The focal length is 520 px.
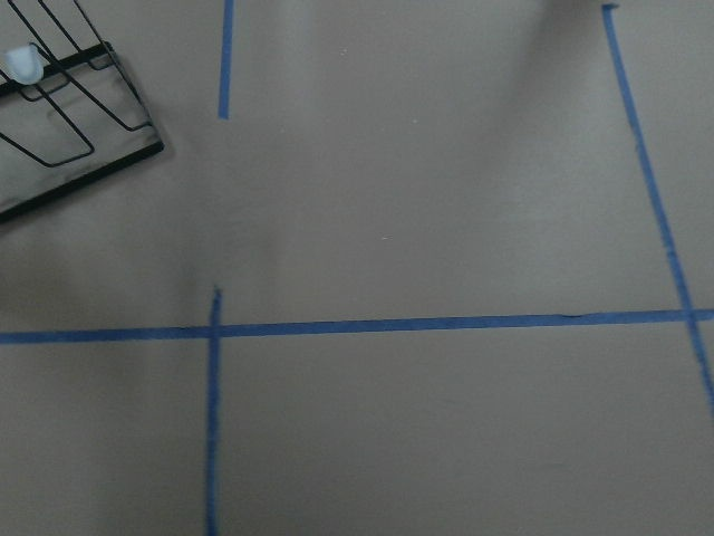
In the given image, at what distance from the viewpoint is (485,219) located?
472mm

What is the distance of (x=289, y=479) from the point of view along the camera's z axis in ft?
1.32

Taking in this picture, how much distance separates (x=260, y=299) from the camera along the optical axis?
1.472 feet

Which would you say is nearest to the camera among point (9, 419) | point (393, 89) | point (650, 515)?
point (650, 515)

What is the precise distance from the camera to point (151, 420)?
0.42 m

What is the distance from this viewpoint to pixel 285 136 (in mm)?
502

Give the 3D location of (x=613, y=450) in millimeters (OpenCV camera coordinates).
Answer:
(200, 140, 405)

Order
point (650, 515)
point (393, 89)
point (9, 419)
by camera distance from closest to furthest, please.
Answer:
point (650, 515) → point (9, 419) → point (393, 89)

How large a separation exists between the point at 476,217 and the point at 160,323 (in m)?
0.29

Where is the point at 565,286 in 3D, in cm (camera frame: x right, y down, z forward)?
(18.0, 1.3, 45.0)

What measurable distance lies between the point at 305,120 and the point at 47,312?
0.29 meters

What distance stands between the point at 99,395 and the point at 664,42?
639 mm

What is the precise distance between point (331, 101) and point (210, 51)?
14.1 centimetres

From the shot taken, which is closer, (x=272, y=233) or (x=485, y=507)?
(x=485, y=507)

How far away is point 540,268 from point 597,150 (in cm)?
13.7

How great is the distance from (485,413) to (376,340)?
10.5 cm

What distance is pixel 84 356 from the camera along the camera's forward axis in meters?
0.43

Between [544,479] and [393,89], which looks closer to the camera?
[544,479]

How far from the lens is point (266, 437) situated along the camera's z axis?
0.41 metres

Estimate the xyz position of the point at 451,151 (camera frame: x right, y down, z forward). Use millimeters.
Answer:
(89, -114, 495)

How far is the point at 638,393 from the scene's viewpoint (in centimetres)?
42.0

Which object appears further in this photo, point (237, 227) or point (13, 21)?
point (13, 21)

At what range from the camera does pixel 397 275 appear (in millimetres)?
455
